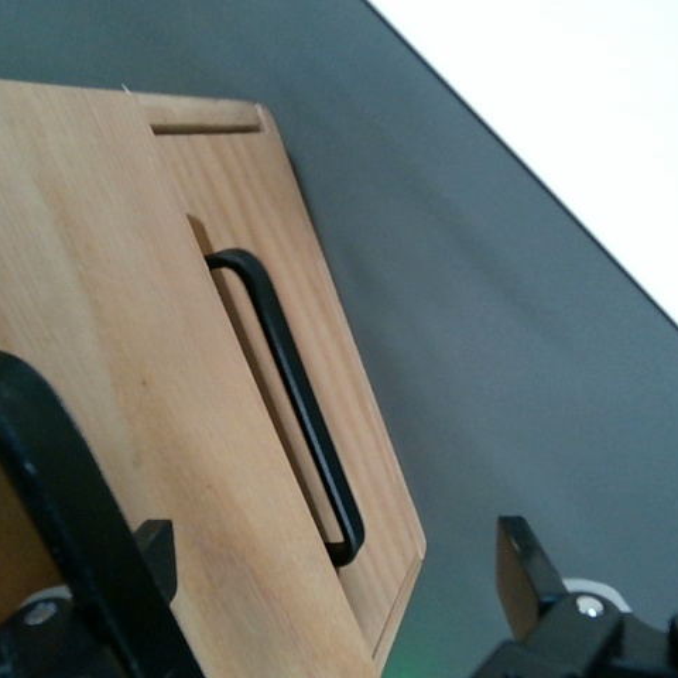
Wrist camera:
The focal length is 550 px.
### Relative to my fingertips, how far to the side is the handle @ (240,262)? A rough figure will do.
left 5 centimeters

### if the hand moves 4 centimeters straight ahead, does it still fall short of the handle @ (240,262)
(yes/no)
yes

